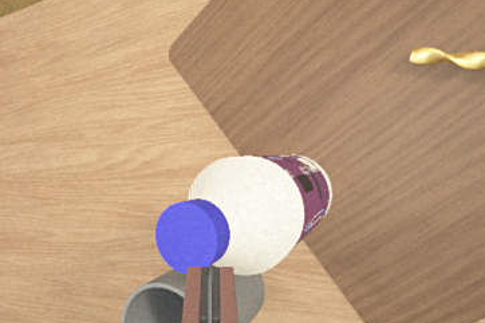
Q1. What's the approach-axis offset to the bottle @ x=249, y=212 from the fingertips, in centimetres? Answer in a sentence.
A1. The bottle @ x=249, y=212 lies ahead of the gripper tips, along the gripper axis, by 5.6 cm.

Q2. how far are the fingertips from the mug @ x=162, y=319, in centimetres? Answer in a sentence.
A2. The separation between the fingertips and the mug @ x=162, y=319 measures 21.9 cm.

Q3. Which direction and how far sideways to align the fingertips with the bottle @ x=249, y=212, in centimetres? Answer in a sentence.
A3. Measured left/right from the fingertips, the bottle @ x=249, y=212 sits 1.8 cm to the right.

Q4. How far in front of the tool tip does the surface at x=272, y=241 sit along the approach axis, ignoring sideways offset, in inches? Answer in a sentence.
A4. The remaining forward travel before the fingers are even with the surface at x=272, y=241 is 2.3 in.

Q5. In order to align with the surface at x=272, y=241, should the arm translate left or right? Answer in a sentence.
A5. From the hand's current position, the surface at x=272, y=241 is to the right.

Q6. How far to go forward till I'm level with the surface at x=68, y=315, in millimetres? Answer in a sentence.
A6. Ignoring sideways offset, the surface at x=68, y=315 is ahead of the fingertips along the gripper's axis by 252 mm.

